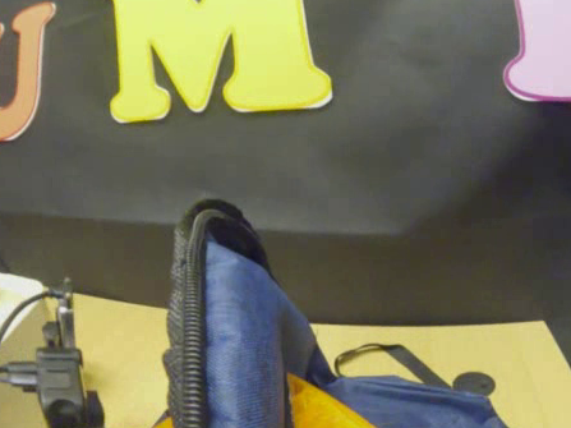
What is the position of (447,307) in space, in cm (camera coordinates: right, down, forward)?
(24.5, 15.5, 58.3)

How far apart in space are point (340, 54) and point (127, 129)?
354 mm

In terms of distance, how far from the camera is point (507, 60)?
17.62 inches

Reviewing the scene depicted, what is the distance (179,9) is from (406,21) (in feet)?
1.09

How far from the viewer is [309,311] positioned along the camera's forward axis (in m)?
0.64

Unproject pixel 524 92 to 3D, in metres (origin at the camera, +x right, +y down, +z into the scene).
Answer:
(0.304, -0.176, 0.452)

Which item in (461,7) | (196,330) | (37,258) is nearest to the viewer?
(196,330)

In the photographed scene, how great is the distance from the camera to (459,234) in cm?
53.9

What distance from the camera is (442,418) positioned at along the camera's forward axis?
0.33 m

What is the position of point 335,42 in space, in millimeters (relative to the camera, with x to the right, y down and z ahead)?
(69, -257, 513)

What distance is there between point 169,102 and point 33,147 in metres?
0.32

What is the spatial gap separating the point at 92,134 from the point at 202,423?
67.8cm

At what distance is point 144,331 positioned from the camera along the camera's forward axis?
0.62 m

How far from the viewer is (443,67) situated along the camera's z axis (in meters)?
0.48

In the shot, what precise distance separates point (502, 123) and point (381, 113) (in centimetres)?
16.0

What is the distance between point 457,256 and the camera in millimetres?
551

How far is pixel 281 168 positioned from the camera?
57.8 centimetres

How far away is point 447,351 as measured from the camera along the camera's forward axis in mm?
527

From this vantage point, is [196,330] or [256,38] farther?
[256,38]

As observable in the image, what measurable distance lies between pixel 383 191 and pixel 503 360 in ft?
1.04

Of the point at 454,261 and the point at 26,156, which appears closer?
the point at 454,261

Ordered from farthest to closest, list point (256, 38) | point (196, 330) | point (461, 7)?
point (256, 38), point (461, 7), point (196, 330)

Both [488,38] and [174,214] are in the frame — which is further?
[174,214]
